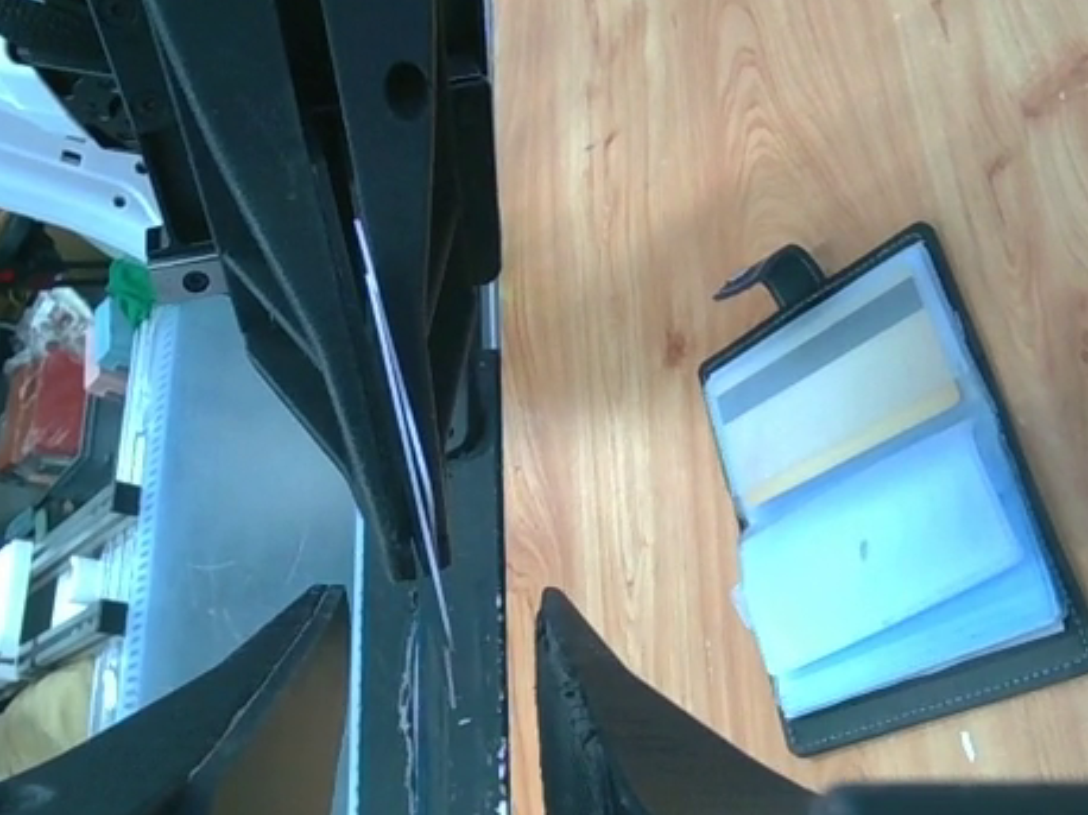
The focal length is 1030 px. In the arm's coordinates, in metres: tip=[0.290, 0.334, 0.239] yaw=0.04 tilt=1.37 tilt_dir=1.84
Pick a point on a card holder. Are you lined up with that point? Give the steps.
Card holder: pixel (1013, 668)
Going straight down, the gripper lands at: (1065, 743)
Gap right in the image ~ -0.008 m
Gap up in the image ~ 0.021 m
Image right, in the arm's axes = (cos(yaw), sin(yaw)) = (cos(0.04), sin(0.04)) = (0.999, 0.040)
Image up, in the arm's axes = (-sin(yaw), cos(yaw)) = (-0.040, 0.999)
Move = gap right * image right + gap up * image up = -0.008 * (0.999, 0.040) + 0.021 * (-0.040, 0.999) = (-0.009, 0.021) m
Target = tip + move = (0.290, 0.334) + (-0.009, 0.021) = (0.281, 0.355) m
Distance to move = sqrt((-0.009)**2 + 0.021**2) = 0.023 m
Lined up (within 0.02 m)? 0.023 >= 0.02, so no
